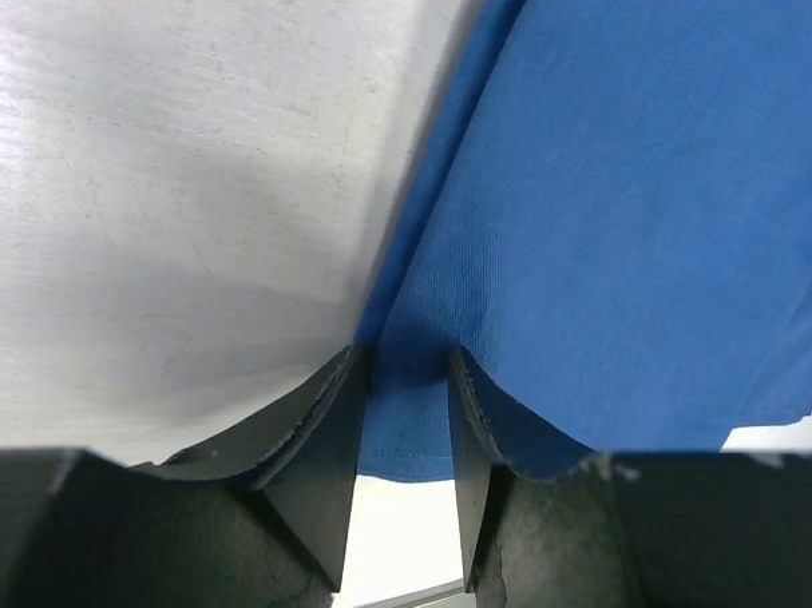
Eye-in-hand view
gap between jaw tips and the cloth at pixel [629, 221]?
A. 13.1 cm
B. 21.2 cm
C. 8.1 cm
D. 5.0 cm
C. 8.1 cm
